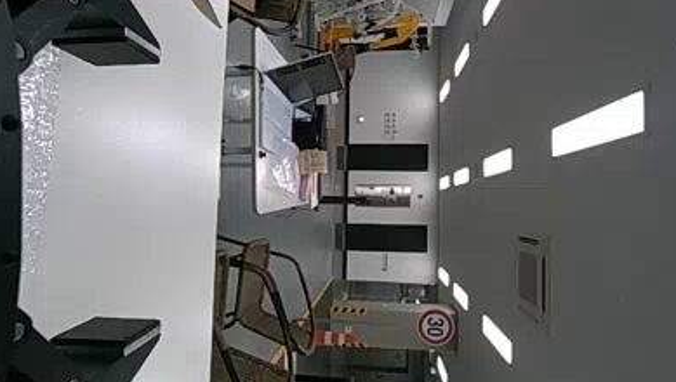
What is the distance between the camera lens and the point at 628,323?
2456 millimetres

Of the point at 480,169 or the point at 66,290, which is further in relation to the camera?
the point at 480,169

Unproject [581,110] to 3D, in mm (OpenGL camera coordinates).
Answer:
(2005, 667, -3084)

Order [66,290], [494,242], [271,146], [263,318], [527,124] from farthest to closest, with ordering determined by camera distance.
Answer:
[494,242] > [527,124] > [263,318] > [271,146] > [66,290]

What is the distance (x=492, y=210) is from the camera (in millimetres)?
5474

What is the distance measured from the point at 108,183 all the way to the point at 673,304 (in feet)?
9.124

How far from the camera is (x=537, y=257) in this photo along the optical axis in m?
3.863

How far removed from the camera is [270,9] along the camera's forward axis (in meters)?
1.523

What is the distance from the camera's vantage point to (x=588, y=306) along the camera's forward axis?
2.919 m

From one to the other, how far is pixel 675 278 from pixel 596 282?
0.775m

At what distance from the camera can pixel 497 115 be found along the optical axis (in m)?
5.330

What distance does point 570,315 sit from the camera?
3.176 m

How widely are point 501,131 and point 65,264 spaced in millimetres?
5474

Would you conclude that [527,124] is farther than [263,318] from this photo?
Yes

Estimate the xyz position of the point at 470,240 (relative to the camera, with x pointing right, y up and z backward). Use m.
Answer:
(2.376, -0.893, -6.787)

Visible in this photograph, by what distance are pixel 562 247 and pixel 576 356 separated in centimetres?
90.4

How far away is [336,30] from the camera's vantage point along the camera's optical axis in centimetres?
651.5

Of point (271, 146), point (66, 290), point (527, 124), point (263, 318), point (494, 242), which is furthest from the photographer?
point (494, 242)

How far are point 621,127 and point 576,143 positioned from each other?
59.4 centimetres

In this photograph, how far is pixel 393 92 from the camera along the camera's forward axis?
1047.3cm

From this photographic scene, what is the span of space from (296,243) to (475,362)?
141.72 inches

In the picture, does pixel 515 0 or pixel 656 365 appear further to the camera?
pixel 515 0

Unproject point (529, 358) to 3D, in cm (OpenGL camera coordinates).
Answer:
(206.3, -181.4, -405.2)
